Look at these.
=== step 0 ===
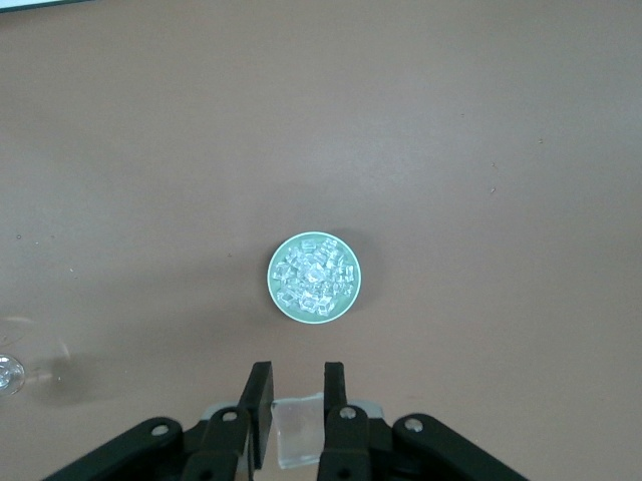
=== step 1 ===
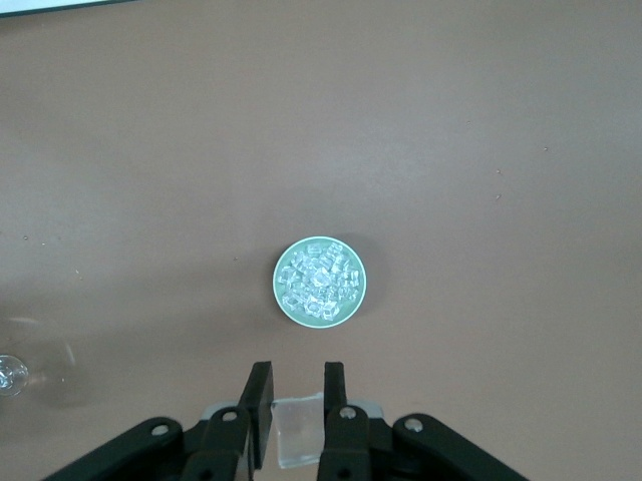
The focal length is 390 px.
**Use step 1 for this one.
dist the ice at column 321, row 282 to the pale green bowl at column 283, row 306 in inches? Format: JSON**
{"answer_in": 2.6}

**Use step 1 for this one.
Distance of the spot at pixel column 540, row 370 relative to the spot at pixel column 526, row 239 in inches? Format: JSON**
{"answer_in": 8.5}

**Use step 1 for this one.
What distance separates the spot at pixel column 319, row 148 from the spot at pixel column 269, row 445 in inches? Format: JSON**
{"answer_in": 18.2}

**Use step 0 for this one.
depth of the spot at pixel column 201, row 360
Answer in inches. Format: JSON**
{"answer_in": 24.5}

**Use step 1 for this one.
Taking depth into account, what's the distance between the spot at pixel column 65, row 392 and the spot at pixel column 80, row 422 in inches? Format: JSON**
{"answer_in": 2.2}

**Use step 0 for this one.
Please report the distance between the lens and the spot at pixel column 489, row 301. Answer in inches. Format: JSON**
{"answer_in": 24.3}

